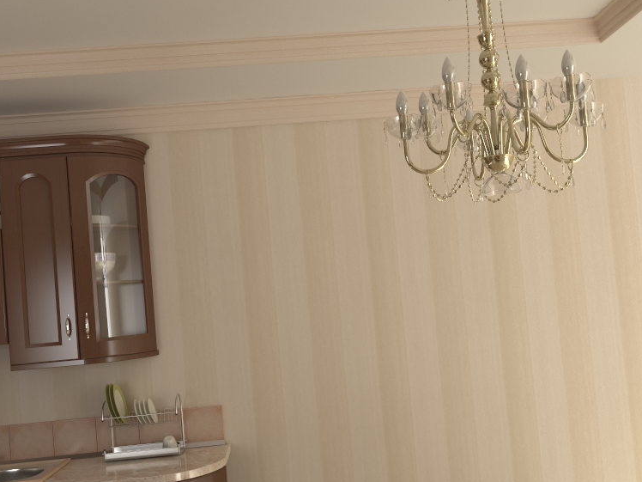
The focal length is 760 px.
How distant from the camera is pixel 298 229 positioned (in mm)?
3773

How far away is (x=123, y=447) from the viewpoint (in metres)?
3.59

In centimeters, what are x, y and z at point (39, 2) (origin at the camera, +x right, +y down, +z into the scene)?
(-98, -83, 269)

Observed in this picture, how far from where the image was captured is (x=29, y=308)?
133 inches

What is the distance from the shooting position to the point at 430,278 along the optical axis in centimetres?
379

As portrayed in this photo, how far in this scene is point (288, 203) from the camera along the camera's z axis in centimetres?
378

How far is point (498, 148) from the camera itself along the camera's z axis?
6.39ft

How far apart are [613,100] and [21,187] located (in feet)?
9.60

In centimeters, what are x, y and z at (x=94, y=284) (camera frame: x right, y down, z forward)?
(-101, 20, 341)

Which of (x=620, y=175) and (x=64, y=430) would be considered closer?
(x=64, y=430)

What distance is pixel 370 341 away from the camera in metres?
3.75

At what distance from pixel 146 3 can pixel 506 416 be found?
99.2 inches

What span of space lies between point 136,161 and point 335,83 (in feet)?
3.32

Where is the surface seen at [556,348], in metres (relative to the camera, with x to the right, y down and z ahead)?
(1.18, 0.54, 3.80)

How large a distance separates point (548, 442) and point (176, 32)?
2.60 metres

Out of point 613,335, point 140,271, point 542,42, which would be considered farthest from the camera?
point 613,335

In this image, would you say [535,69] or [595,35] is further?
[535,69]

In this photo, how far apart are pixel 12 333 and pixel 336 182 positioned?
1.66 m

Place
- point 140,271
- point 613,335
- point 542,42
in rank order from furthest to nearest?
point 613,335, point 140,271, point 542,42

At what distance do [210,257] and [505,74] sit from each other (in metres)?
1.69

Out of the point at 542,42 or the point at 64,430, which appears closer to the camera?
the point at 542,42

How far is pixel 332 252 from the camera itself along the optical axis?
377 centimetres

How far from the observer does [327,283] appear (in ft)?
12.3
